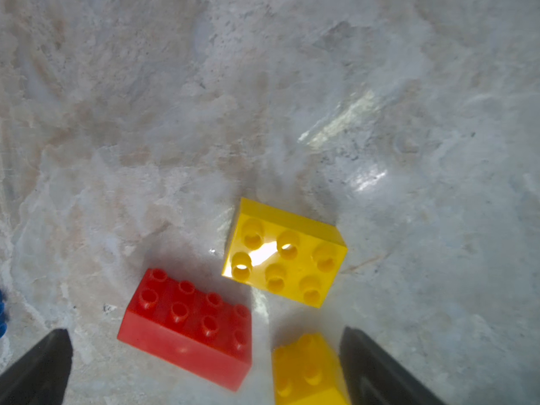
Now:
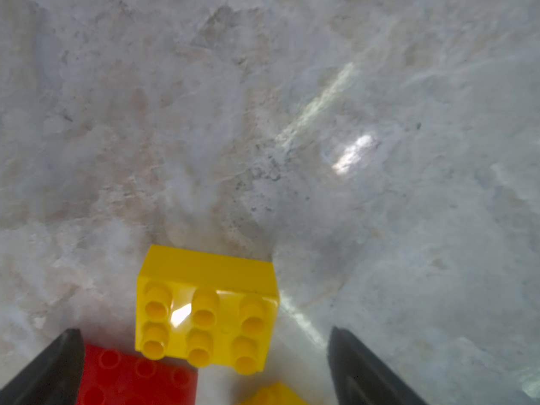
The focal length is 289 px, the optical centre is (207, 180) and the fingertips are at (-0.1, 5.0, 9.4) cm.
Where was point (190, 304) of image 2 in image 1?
[275, 242]
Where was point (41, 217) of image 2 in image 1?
[157, 161]
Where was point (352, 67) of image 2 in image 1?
[431, 82]
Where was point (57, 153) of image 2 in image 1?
[185, 112]
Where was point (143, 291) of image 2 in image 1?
[242, 226]
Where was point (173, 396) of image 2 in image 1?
[237, 323]
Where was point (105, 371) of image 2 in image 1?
[184, 294]
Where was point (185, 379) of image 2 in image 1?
[244, 314]
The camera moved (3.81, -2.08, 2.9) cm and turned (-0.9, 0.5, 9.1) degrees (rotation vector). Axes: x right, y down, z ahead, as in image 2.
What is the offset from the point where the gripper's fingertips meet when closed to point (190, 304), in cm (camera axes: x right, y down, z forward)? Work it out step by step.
Match in image 1: (275, 242)
Lens distortion: small
Corrected for the turn = (275, 242) rotated by (0.9, -0.5, -9.1) degrees = (281, 226)
Parallax in x = 281 - 190 = 91 px
Pixels from centre = 281 - 207 = 74 px
Depth = (focal length * move right - pixels from centre * move ahead) / parallax = (289 * 3.81 - 74 * 2.9) / 91 = (1101.09 - 214.6) / 91 = 886.49 / 91 = 9.7 cm
Right of the camera ≈ -0.6 cm
Down from the camera ≈ 3.9 cm
Offset = (right, down, depth) - fingertips = (-0.6, 3.9, 9.7) - (-0.1, 5.0, 9.4) = (-0.5, -1.1, 0.3) cm
Would closing now pinch that exact spot? maybe
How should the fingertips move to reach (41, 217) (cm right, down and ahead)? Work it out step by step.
Match in image 1: (157, 161)
Lens distortion: small
Corrected for the turn = (157, 161) rotated by (0.9, -0.5, -9.1) degrees = (152, 165)
Parallax in x = 152 - 41 = 111 px
Pixels from centre = 152 - 207 = -55 px
Depth = (focal length * move right - pixels from centre * move ahead) / parallax = (289 * 3.81 - (-55) * 2.9) / 111 = (1101.09 - (-159.5)) / 111 = 1260.59 / 111 = 11.4 cm
Right of the camera = (x - centre x) * depth / focal length = (41 - 207) * 11.4 / 289 = -6.5 cm
Down from the camera = (y - centre y) * depth / focal length = (217 - 180) * 11.4 / 289 = 1.5 cm
Offset = (right, down, depth) - fingertips = (-6.5, 1.5, 11.4) - (-0.1, 5.0, 9.4) = (-6.4, -3.5, 2.0) cm
Would closing now pinch that exact spot? no
